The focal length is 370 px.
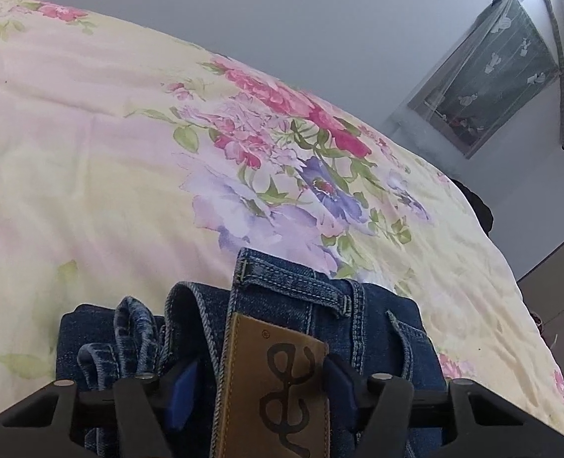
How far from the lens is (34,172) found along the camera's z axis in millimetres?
195

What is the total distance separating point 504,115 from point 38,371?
2.82 meters

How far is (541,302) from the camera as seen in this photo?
236.3cm

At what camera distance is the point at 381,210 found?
46.7 centimetres

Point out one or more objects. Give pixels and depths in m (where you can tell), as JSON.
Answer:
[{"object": "curtained window", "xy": [485, 70]}, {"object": "flowered bedspread", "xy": [12, 164], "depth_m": 0.188}]

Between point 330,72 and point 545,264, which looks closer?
point 330,72

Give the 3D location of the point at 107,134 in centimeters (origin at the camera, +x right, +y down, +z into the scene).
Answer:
(-13.3, -7.6, 25.8)

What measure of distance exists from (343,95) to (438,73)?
0.61 meters

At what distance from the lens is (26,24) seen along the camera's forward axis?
299 mm

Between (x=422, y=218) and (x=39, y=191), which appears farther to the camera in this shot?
(x=422, y=218)

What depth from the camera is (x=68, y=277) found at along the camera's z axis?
0.565 ft

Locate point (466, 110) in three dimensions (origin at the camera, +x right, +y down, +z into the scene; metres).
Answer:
(1.195, -0.798, 2.124)

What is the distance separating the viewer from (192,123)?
0.33m

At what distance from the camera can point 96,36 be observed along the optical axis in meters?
0.36

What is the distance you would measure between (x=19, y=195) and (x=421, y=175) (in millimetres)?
674

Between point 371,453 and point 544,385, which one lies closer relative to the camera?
point 371,453

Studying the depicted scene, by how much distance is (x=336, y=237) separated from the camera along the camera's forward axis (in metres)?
0.35

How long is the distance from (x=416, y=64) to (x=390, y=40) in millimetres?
238
